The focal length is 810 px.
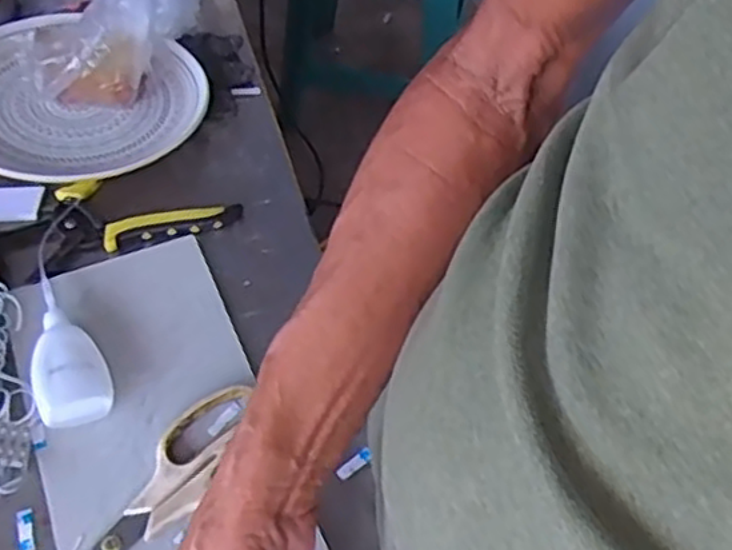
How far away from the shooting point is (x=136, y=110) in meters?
0.672

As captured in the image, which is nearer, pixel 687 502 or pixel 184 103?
pixel 687 502

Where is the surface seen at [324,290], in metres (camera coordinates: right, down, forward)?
(-0.020, 0.007, 0.391)

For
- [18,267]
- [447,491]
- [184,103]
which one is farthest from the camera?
[184,103]

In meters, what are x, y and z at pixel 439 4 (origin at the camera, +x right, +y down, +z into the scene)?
(0.149, -0.550, 1.607)

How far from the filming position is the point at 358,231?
0.395 meters

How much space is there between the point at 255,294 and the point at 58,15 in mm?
333

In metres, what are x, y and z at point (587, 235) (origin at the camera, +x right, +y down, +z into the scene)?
(0.078, -0.014, 0.282)

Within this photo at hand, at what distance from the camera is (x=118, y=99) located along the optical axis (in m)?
0.663

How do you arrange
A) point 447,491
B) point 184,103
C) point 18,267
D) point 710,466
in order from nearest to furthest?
1. point 710,466
2. point 447,491
3. point 18,267
4. point 184,103

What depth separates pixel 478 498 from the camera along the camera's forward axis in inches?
11.00

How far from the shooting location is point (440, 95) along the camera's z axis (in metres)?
0.406

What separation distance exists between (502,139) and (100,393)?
29.0cm

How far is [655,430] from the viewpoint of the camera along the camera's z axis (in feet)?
0.817

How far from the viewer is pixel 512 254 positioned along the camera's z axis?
0.295m

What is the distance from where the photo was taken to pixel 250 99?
0.716 metres

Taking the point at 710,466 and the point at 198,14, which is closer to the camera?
the point at 710,466

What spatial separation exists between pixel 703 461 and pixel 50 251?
493mm

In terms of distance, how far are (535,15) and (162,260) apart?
0.354 metres

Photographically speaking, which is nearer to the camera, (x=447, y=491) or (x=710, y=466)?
(x=710, y=466)

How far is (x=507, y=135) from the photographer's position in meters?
0.410

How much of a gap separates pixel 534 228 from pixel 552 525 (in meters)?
0.105
